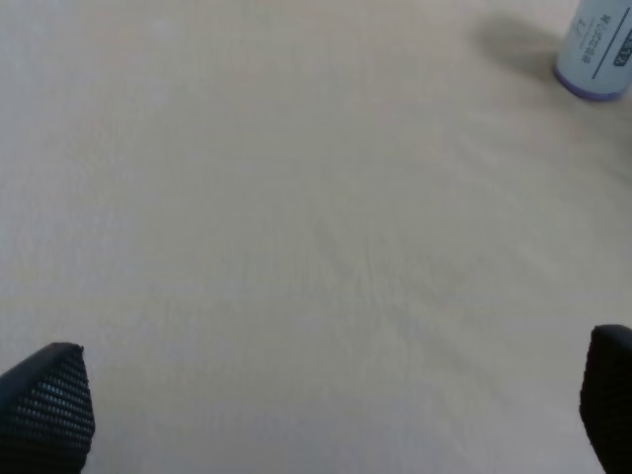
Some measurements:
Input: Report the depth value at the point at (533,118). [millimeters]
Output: 476
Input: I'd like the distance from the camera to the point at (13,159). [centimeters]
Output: 42.4
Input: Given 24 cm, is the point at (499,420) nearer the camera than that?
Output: no
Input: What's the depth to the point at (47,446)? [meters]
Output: 0.103
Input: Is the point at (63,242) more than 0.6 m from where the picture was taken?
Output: no
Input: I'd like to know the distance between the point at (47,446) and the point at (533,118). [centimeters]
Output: 44.9
